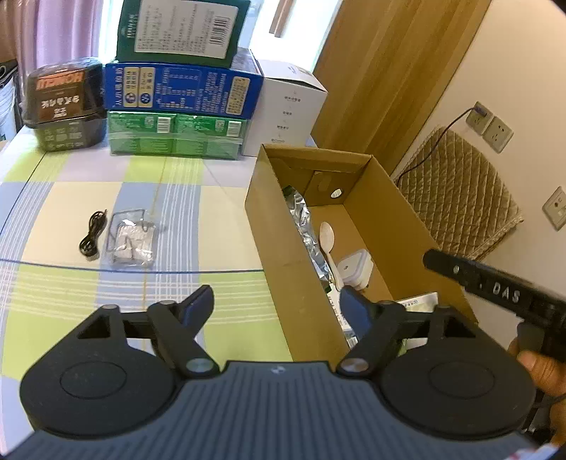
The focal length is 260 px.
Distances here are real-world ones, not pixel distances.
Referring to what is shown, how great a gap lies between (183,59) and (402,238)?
0.455 meters

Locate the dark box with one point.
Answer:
(64, 103)

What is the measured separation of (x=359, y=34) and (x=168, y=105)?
50.1cm

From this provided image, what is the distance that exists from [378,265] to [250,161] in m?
0.326

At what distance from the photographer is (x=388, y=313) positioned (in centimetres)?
8.9

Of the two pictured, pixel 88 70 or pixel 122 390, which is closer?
pixel 122 390

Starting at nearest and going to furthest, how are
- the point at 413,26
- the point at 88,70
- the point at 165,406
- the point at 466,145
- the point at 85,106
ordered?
the point at 165,406, the point at 88,70, the point at 85,106, the point at 413,26, the point at 466,145

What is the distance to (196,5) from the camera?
0.273 metres

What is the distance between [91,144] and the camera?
42.3cm

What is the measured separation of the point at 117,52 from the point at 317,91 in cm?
36.7

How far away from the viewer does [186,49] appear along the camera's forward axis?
0.328 meters

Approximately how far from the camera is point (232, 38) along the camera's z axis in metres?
0.332

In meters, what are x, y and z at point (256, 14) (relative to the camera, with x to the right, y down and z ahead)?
(-0.106, -1.067, 1.017)

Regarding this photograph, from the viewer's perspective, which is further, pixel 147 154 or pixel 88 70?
pixel 147 154

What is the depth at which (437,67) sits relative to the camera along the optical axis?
623 mm

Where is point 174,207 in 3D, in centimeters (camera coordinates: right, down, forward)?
(-16.8, -3.0, 40.5)

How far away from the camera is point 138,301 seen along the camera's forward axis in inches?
11.52

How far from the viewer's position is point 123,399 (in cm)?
4.1
